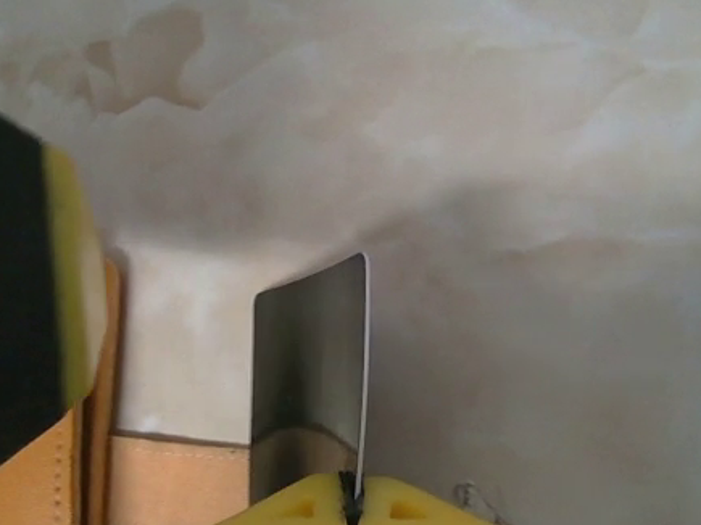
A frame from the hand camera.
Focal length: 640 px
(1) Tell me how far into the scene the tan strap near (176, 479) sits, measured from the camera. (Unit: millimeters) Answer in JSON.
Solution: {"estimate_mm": 139}
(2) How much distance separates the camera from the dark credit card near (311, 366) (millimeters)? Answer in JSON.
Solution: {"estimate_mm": 115}
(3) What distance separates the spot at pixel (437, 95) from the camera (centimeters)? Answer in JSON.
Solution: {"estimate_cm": 12.4}
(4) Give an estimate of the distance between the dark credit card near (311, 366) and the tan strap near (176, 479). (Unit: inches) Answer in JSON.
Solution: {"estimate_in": 1.9}
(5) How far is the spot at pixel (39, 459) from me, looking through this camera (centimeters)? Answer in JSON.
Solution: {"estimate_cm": 14.3}
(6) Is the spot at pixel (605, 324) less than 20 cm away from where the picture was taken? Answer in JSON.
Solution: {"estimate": true}
